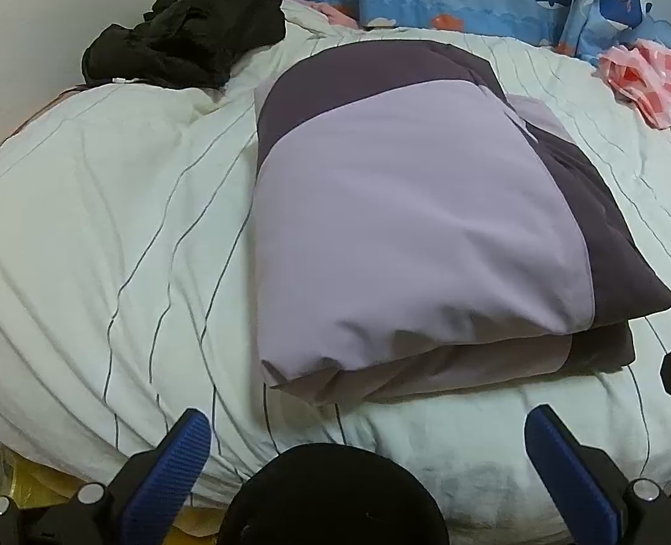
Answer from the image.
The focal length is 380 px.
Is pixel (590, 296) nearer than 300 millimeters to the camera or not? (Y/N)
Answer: Y.
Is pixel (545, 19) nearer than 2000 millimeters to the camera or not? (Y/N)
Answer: Y.
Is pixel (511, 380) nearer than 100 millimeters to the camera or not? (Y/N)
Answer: N.
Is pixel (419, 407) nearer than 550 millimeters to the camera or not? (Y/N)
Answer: Y.
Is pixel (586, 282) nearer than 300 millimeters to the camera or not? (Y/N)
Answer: Y.
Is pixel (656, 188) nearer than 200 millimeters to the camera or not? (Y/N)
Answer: N.
